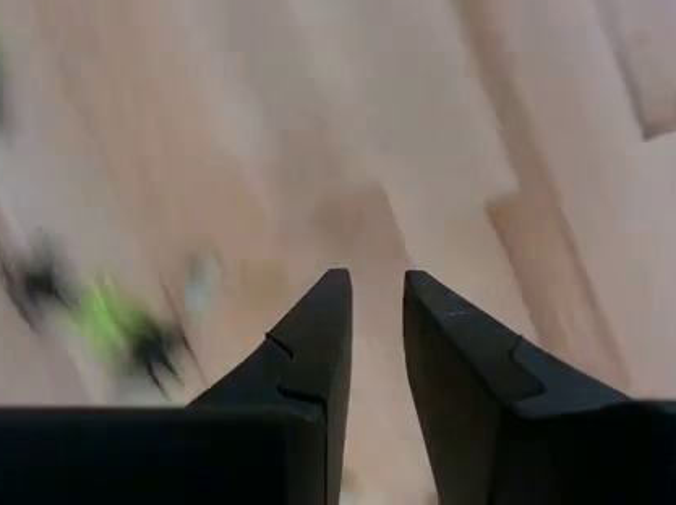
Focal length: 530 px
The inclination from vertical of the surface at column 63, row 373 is 90°.
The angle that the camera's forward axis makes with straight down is 14°.
